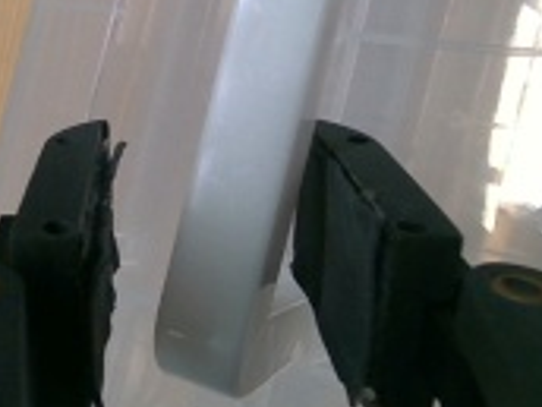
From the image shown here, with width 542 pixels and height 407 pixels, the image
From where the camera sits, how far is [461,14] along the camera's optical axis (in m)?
0.303

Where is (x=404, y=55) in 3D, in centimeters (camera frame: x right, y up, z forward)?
(5.7, 6.6, 31.3)

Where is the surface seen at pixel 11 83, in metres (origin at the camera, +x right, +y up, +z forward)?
(-0.173, 0.079, 0.431)

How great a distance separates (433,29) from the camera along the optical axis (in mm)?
308

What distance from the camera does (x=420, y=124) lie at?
0.308m

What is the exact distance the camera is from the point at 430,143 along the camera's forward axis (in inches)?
12.02

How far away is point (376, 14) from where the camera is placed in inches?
12.57

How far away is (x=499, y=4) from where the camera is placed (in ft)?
0.973

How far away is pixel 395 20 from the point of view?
0.315 meters

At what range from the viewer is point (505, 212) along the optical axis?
0.290m

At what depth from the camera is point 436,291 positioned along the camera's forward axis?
79mm
